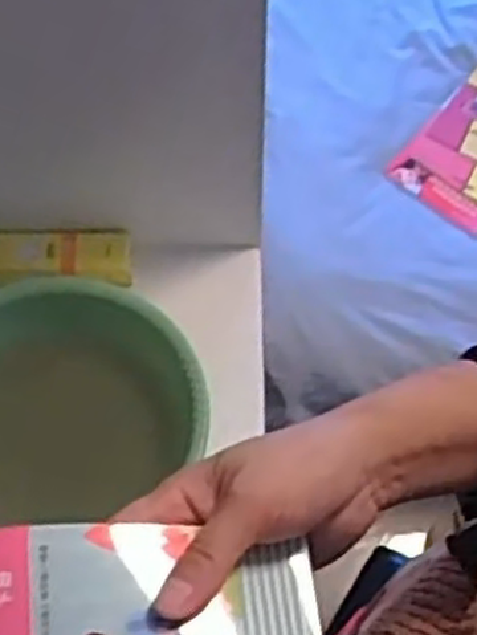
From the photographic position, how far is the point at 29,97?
2.978 feet

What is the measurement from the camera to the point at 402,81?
151.1cm

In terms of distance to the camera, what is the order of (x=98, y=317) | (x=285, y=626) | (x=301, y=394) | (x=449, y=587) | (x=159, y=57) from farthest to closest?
(x=301, y=394)
(x=98, y=317)
(x=159, y=57)
(x=449, y=587)
(x=285, y=626)

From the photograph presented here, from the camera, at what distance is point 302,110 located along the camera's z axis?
58.58 inches

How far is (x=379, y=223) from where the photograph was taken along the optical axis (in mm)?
1458

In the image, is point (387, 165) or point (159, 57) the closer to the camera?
point (159, 57)

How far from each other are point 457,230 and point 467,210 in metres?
0.032

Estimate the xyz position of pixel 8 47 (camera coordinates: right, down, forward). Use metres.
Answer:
(-0.182, -0.213, 0.849)

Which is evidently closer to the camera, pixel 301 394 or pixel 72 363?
pixel 72 363

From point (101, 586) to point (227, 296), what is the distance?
729 millimetres

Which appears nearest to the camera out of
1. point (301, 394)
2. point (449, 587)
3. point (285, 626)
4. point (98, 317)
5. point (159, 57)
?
point (285, 626)

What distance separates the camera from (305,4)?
155.6 cm

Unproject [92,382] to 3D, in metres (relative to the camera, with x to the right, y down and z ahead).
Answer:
(-0.144, 0.064, 1.036)

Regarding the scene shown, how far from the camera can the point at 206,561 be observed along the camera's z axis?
1.283ft

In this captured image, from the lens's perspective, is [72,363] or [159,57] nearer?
[159,57]

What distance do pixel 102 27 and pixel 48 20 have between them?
0.047 meters

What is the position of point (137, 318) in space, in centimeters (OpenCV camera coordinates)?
(-9.8, 0.2, 101.7)

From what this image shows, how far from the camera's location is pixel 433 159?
1490mm

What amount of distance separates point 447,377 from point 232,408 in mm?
671

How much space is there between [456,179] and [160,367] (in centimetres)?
62.7

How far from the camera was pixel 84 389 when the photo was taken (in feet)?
3.400

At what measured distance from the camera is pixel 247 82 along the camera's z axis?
951 mm

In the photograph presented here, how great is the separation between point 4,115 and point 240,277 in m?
0.310
